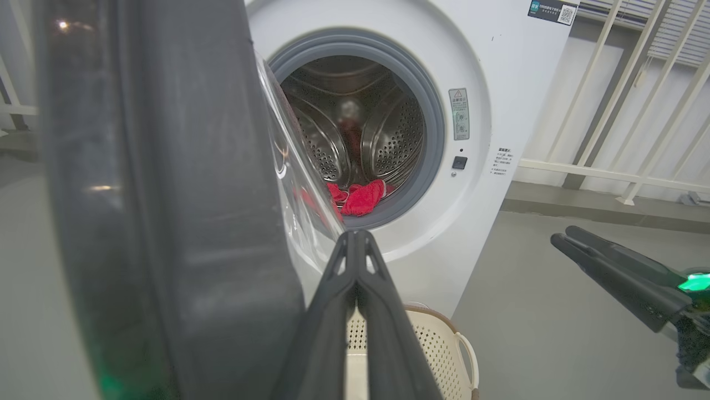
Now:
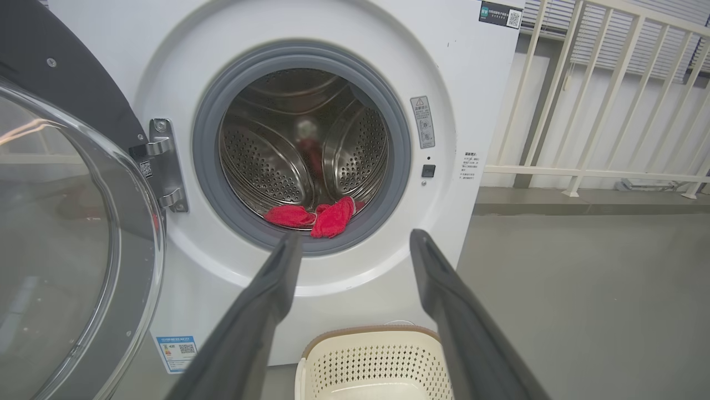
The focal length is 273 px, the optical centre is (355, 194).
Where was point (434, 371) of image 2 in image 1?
[441, 353]
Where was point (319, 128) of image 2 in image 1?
[361, 110]
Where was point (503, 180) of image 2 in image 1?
[552, 178]
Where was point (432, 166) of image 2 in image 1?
[464, 159]
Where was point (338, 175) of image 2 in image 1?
[375, 157]
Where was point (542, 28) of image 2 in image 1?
[619, 15]
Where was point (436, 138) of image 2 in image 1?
[471, 131]
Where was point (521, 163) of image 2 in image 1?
[575, 162]
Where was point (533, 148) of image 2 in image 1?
[590, 146]
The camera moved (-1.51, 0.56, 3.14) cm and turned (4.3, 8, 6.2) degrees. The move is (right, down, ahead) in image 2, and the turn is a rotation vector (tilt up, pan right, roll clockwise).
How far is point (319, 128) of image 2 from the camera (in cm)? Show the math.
Same point in image 1: (361, 110)
Lens distortion: small
Corrected for the turn = (361, 110) rotated by (-4.3, -8, -6.2) degrees = (315, 133)
Disparity in y = 133 − 128 = 5 px, too small to triangulate
Estimated depth ≈ 72.3 cm
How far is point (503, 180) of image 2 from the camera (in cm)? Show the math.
Same point in image 1: (552, 178)
Lens distortion: small
Corrected for the turn = (552, 178) rotated by (-4.3, -8, -6.2) degrees = (497, 182)
Disparity in x = 497 − 503 = -6 px, too small to triangulate
Estimated depth ≈ 155.0 cm
